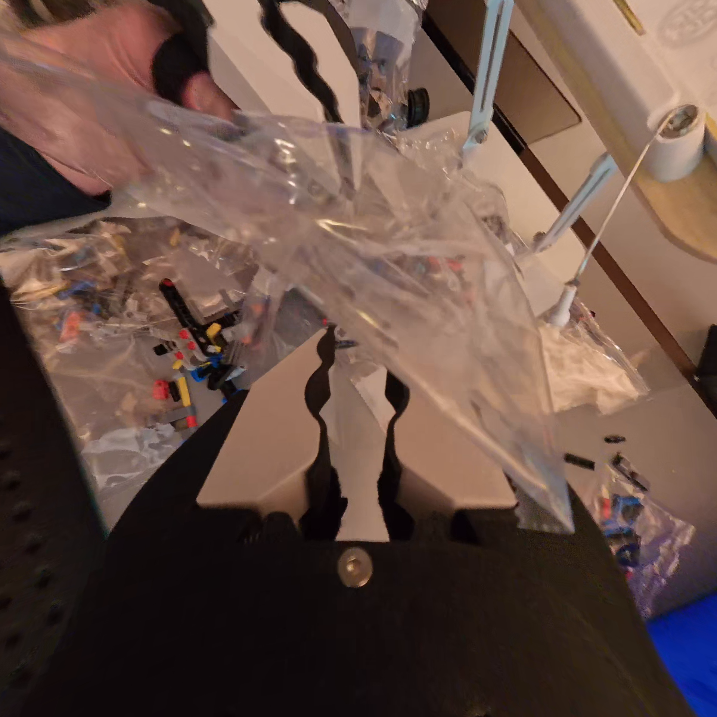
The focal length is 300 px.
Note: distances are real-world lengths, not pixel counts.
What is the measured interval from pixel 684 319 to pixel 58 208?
0.568 metres

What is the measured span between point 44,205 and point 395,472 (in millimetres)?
295

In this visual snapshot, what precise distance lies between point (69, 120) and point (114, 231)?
0.095m

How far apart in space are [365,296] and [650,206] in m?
0.160

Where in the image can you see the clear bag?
(349, 248)

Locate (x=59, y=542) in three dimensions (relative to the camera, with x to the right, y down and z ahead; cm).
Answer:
(-19.2, 11.8, 19.3)

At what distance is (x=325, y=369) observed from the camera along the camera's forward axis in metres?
0.113

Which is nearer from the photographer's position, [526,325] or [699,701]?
[526,325]

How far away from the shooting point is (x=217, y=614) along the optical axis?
1.74 inches

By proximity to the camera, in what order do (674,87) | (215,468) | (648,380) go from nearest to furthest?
1. (215,468)
2. (674,87)
3. (648,380)

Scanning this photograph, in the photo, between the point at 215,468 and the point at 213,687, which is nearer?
the point at 213,687

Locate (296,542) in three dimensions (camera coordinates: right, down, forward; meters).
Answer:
(-0.011, 0.032, 0.053)

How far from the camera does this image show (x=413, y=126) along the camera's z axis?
0.329 m

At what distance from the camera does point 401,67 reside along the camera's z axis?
11.67 inches

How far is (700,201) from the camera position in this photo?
13.2 cm

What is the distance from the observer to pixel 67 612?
18.4 centimetres

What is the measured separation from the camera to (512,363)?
0.252ft

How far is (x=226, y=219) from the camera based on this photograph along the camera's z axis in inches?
4.52
